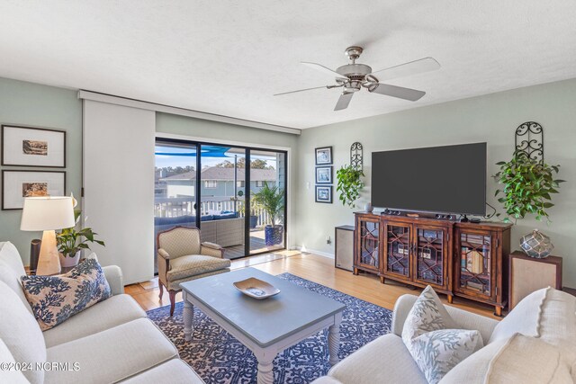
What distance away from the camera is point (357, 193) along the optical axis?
462 cm

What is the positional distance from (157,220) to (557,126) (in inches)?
196

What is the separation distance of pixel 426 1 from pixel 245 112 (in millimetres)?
2986

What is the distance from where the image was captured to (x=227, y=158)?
4922 millimetres

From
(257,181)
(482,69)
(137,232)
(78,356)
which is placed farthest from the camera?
(257,181)

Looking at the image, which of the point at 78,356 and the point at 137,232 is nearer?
the point at 78,356

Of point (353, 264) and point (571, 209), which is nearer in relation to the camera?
point (571, 209)

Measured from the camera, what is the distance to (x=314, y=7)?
5.79 ft

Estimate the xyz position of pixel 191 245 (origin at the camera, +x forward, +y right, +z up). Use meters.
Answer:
(3.49, -1.17, -0.65)

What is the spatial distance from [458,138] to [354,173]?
1.48m

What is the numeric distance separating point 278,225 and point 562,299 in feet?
15.4

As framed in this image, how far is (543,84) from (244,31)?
318 centimetres

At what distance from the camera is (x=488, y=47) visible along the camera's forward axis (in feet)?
7.40

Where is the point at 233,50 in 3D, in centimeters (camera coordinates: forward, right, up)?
(233, -44, 114)

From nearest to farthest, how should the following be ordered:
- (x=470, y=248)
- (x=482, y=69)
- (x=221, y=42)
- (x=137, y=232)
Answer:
(x=221, y=42), (x=482, y=69), (x=470, y=248), (x=137, y=232)

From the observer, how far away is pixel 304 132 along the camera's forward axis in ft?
18.5

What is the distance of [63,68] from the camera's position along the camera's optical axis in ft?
8.90

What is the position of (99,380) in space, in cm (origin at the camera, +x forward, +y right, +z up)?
(134, -88, -88)

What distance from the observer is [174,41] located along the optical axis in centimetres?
219

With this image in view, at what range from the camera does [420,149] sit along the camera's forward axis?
12.2 feet

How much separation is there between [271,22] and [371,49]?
2.77 feet

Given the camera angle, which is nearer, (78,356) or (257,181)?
(78,356)

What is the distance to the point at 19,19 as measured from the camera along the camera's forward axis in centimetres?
190
